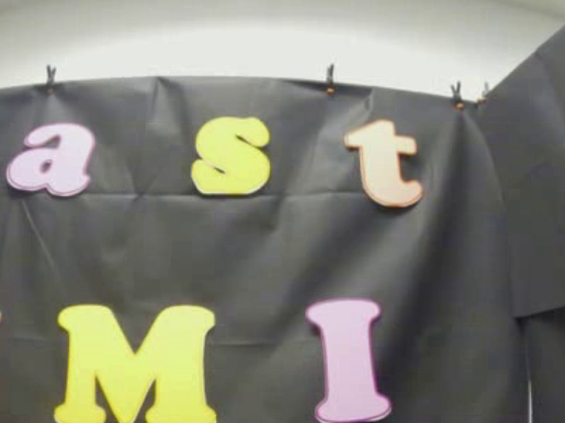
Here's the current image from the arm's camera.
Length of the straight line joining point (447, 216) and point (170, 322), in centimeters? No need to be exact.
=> I get 74 cm.
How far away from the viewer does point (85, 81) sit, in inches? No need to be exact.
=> I'd estimate 51 in.
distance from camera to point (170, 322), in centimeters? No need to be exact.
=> 96 cm or so.
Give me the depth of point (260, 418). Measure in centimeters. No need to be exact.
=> Point (260, 418) sits about 86 cm away.
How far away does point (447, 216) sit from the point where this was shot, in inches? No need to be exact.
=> Depth: 44 in.
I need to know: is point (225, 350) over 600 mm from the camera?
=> yes
